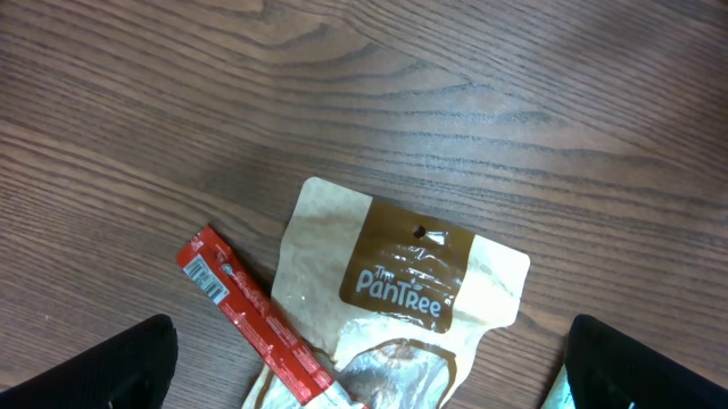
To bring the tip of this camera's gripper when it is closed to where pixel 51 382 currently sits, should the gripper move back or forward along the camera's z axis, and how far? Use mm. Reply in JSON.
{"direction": "back", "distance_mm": 32}

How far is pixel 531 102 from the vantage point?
0.23 m

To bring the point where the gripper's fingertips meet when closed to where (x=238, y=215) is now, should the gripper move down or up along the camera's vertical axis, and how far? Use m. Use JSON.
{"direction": "up", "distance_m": 0.028}

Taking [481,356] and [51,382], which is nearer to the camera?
[51,382]

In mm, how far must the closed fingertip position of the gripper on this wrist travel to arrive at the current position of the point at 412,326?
132

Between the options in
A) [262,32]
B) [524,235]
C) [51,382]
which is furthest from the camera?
[524,235]

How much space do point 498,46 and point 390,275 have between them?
6.01 inches

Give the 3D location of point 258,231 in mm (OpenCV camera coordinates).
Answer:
(-68, 16, 236)

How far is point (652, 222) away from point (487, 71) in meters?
0.15

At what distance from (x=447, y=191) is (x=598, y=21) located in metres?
0.14

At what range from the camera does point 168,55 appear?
0.22 meters

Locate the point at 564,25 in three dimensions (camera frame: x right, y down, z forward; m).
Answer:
(0.120, -0.109, 0.220)

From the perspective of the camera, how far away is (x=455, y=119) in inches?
8.97

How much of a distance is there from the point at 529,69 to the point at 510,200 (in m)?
0.08

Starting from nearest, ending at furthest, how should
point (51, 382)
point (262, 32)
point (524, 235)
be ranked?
1. point (51, 382)
2. point (262, 32)
3. point (524, 235)

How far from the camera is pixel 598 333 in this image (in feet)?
0.26

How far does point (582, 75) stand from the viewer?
22.5 centimetres

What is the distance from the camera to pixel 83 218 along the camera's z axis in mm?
233

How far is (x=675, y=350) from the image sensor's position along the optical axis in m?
0.26

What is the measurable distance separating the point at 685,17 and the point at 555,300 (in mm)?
191

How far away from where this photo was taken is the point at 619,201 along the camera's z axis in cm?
23.8

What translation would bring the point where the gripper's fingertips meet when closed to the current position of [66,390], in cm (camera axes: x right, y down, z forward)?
(-5.0, -0.2, -3.2)

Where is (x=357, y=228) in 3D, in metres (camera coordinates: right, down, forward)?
(-0.005, 0.014, 0.226)

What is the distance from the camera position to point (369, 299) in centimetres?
21.8

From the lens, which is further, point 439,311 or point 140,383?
point 439,311

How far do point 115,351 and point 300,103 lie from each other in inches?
6.93

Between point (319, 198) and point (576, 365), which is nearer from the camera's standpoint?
point (576, 365)
